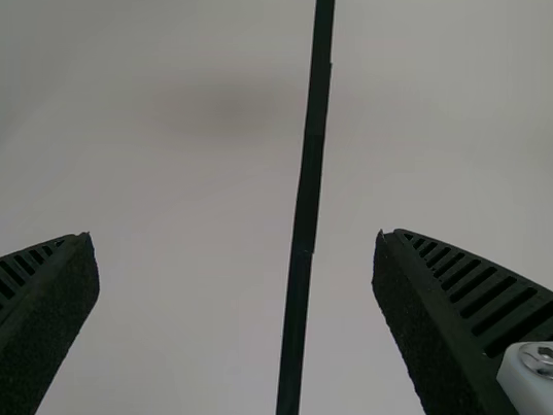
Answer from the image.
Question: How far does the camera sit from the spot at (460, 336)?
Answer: 7.4 centimetres

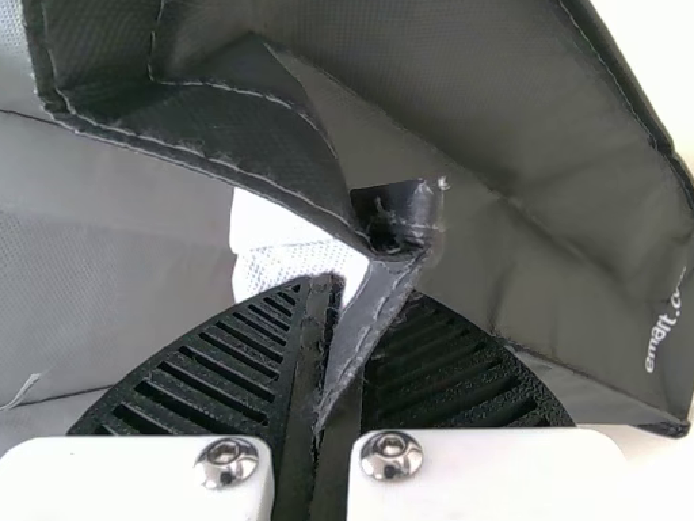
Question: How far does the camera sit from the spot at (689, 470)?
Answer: 31.6 centimetres

